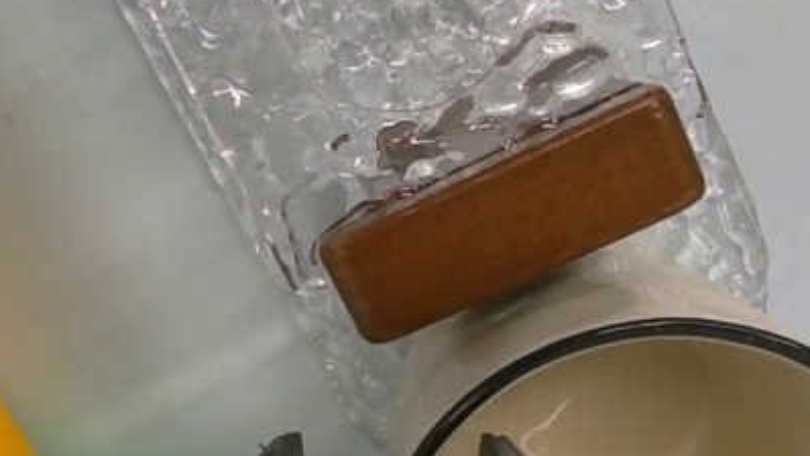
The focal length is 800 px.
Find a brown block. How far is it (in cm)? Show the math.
Location: (440, 251)
Edge pixels: (341, 294), (686, 137)
Size in pixels = sqrt((686 - 341)**2 + (294 - 137)**2) = 379 px
True size ~ 5.9 cm
Distance from the camera = focal length * true size / size in pixels = 800 * 5.9 / 379 = 12.5 cm
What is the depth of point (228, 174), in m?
0.208
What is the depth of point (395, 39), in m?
0.192
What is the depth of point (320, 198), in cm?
20.9
